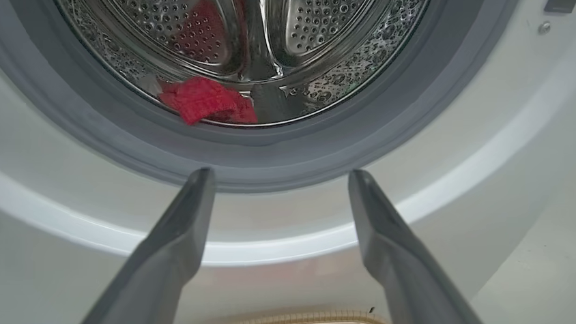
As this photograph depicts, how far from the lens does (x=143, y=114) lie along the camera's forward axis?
10.21 inches

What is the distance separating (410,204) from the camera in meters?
0.312

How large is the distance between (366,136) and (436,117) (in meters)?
0.054

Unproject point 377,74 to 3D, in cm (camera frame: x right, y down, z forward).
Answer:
(7.8, -7.6, 28.7)

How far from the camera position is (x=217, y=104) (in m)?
0.287

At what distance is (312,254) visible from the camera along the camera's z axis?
314 mm

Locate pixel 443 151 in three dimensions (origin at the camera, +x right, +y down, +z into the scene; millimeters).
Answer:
(130, -9, 278)

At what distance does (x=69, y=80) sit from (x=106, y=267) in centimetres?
17.5

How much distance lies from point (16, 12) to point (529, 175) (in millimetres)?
394

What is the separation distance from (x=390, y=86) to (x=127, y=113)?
0.689 feet

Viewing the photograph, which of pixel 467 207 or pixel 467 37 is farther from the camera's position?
pixel 467 207

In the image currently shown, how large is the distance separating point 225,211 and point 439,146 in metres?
0.190

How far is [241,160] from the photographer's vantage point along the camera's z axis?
10.59 inches

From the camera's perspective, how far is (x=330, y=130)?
0.289 m

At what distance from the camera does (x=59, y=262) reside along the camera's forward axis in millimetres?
299

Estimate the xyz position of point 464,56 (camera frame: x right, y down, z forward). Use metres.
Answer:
(0.124, -0.074, 0.228)

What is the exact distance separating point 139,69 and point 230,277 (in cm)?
20.9

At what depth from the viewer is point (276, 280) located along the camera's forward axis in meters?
0.340

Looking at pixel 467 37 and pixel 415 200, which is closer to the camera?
pixel 467 37

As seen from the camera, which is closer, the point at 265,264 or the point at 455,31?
the point at 455,31

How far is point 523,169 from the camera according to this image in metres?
0.281
